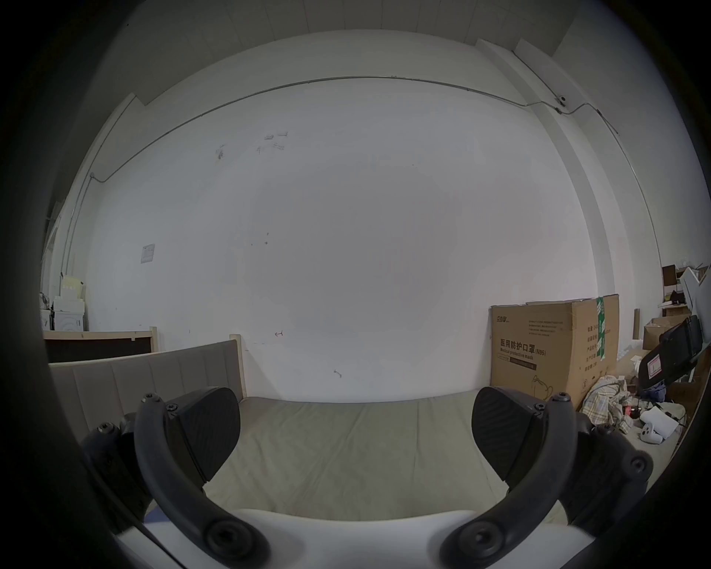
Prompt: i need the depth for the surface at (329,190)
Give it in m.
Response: It's 1.061 m away.

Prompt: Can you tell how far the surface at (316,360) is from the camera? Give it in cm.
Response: Somewhere near 102.7 cm.

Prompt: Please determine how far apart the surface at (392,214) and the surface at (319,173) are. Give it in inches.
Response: My estimate is 18.9 in.

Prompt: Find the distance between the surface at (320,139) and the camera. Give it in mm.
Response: Roughly 1094 mm from the viewpoint.

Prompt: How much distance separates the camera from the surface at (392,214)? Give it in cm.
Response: Approximately 101.1 cm.

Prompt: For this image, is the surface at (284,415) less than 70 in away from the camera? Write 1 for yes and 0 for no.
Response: 1

